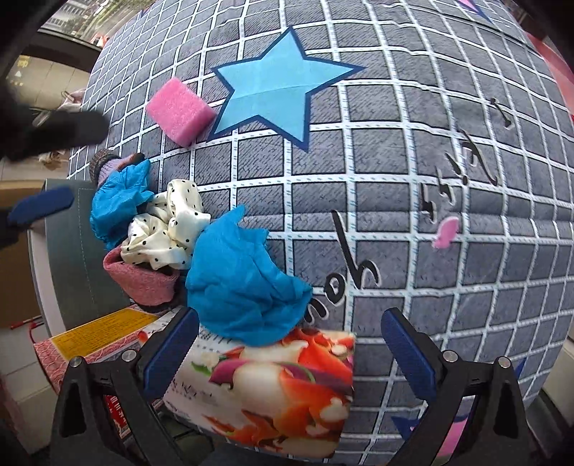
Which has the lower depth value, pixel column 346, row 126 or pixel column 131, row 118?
Pixel column 346, row 126 is closest.
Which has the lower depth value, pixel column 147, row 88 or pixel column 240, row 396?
Pixel column 240, row 396 is closest.
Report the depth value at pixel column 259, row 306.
About 0.116 m from the camera.
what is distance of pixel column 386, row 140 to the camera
Around 0.128 m.
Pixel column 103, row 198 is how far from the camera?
I'd say 0.131 m.
